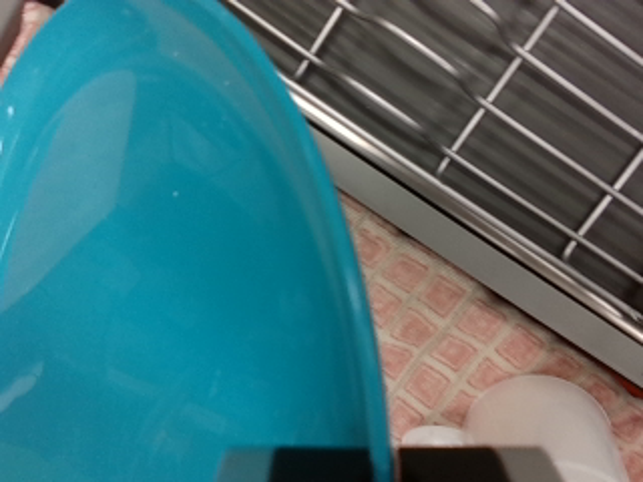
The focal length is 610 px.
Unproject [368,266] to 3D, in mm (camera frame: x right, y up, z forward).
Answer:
(18, -13, 300)

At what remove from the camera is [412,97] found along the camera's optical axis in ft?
1.121

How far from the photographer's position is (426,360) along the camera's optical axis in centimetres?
30.6

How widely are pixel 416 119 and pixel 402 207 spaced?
94 mm

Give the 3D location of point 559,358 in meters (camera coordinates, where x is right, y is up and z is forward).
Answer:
(0.109, -0.057, 0.296)

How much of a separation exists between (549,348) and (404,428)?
8.1 centimetres

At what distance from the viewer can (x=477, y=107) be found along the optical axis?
0.341 meters

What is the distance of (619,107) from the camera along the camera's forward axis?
335mm

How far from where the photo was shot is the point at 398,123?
0.343 metres

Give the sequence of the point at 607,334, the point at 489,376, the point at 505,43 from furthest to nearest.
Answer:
the point at 505,43 → the point at 489,376 → the point at 607,334

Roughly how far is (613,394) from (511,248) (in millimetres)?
95

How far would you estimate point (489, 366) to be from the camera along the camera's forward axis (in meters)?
0.300

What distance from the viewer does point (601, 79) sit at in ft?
1.093

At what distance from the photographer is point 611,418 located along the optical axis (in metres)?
0.298

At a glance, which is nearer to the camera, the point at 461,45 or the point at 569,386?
the point at 569,386

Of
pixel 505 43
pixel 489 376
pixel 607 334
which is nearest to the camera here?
pixel 607 334

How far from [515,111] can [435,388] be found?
6.12 inches

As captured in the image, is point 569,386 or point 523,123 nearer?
point 569,386

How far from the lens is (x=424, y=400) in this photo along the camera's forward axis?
308mm

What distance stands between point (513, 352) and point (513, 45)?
0.161 meters

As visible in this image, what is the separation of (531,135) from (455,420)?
156mm

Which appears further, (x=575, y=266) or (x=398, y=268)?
(x=575, y=266)

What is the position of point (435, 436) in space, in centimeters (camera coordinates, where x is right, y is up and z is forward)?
(5.0, -9.7, 30.3)
